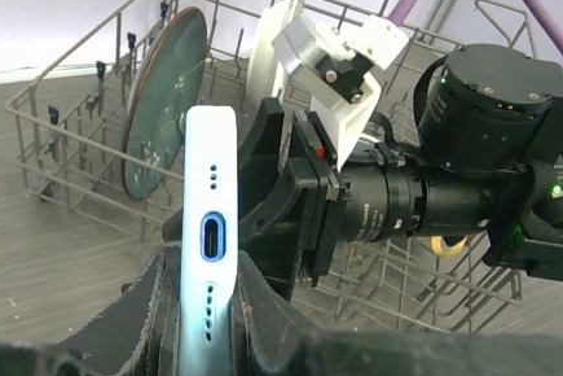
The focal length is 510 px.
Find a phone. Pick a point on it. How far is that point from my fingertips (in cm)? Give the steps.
Where the fingertips would meet: at (201, 258), depth ≈ 14.9 cm
Phone: at (210, 144), depth ≈ 11.8 cm
Ahead = object depth - fingertip depth = 11.8 - 14.9 = -3.1 cm
Right of the fingertips ≈ 0.3 cm
Down from the fingertips ≈ -3.0 cm
Straight-line distance = √(ahead² + right² + down²) = √((-3.1)² + 0.3² + (-3.0)²) = 4.3 cm
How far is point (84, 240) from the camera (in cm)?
58.1
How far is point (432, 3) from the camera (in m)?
1.024
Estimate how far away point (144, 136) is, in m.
0.565
